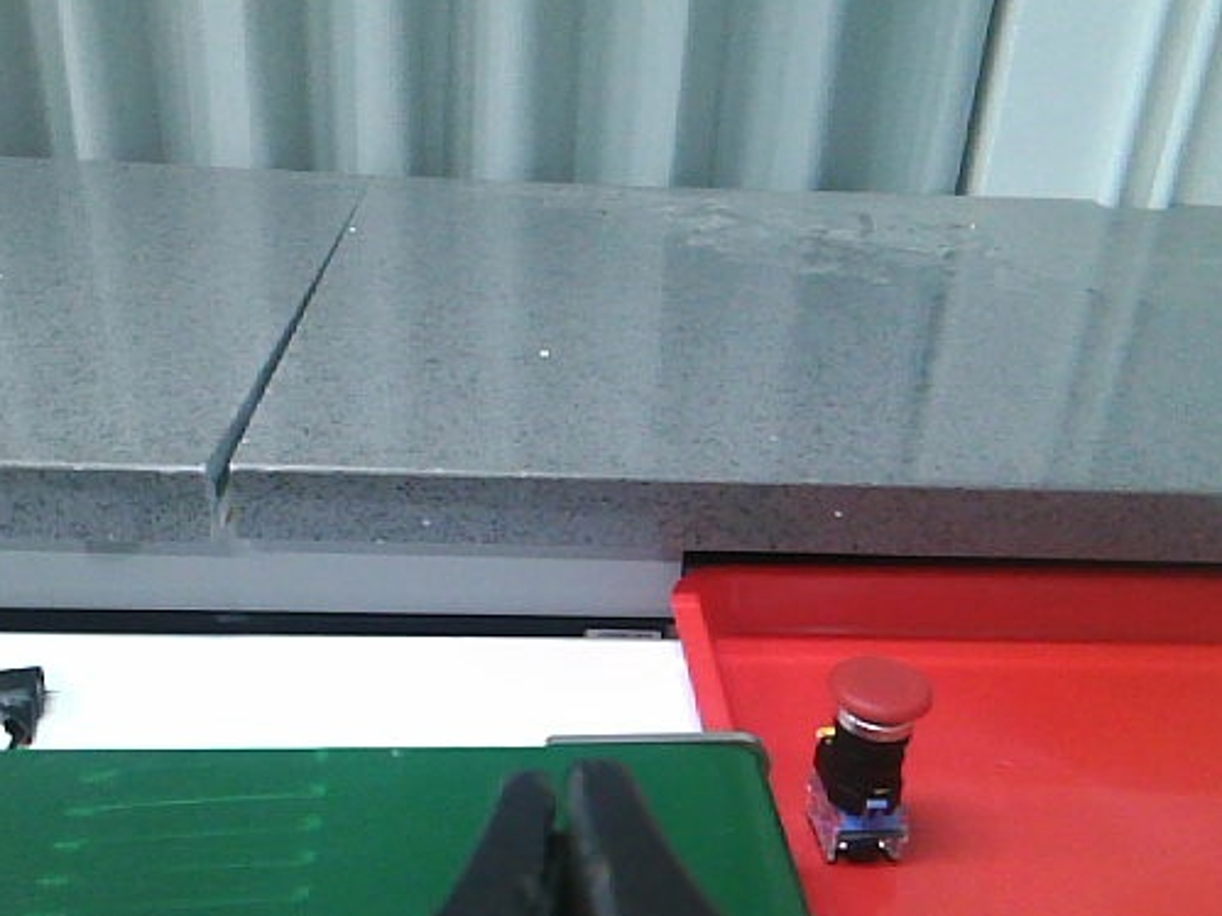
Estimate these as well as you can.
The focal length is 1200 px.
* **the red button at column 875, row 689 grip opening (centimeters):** 3.6
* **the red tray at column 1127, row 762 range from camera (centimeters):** 53.9
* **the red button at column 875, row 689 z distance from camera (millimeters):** 454
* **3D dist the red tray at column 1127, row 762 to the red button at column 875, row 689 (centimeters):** 16.4
